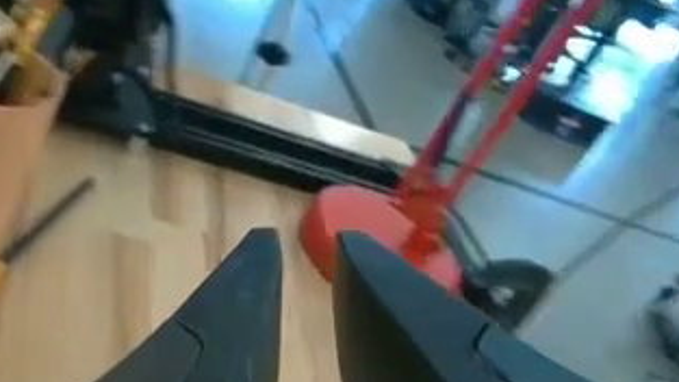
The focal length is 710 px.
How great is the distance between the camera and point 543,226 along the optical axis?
318.8 centimetres

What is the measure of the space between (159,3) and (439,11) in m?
4.79

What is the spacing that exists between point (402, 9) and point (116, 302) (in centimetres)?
497.3

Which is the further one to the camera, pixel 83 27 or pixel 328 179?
pixel 328 179

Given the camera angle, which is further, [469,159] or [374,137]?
[374,137]

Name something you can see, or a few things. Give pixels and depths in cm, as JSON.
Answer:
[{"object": "orange collar", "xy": [5, 255], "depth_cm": 41.7}]

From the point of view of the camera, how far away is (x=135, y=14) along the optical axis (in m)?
0.53

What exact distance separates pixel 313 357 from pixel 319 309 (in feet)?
0.17

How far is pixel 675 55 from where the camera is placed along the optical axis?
16.556 ft

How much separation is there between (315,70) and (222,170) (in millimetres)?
2846

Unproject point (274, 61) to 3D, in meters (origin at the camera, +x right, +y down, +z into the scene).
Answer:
(-0.119, -0.229, 1.240)

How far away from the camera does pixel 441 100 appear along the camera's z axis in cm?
392.3

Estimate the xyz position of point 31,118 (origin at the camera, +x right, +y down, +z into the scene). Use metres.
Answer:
(-0.157, -0.037, 0.341)

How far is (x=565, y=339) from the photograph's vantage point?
2.48 metres

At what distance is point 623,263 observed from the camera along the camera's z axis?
3268mm

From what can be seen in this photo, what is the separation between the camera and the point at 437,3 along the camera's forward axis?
5126 millimetres

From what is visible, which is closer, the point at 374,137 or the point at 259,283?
the point at 259,283

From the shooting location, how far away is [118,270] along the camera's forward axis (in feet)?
1.51
